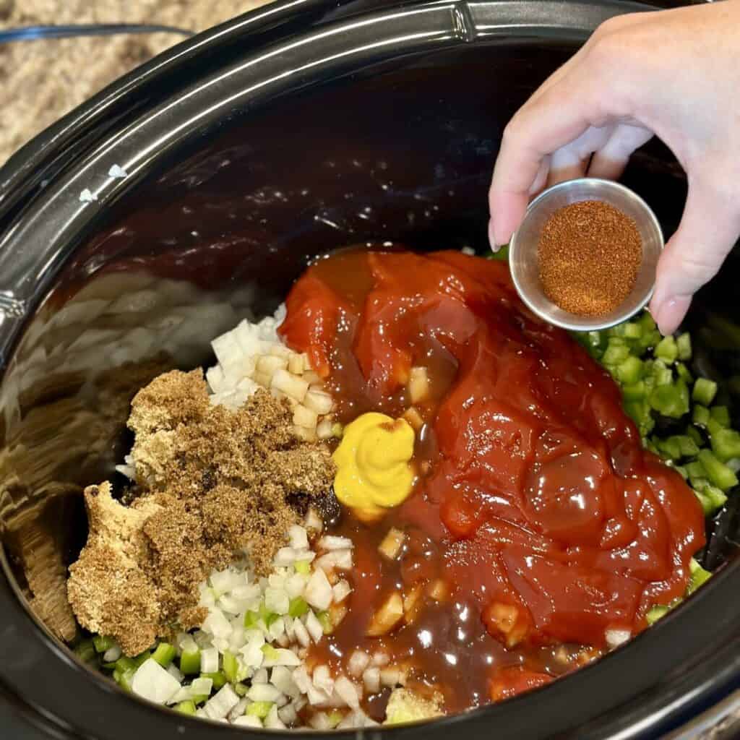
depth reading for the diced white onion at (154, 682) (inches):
18
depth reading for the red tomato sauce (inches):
18
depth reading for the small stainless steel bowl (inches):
19
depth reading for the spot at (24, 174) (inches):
17
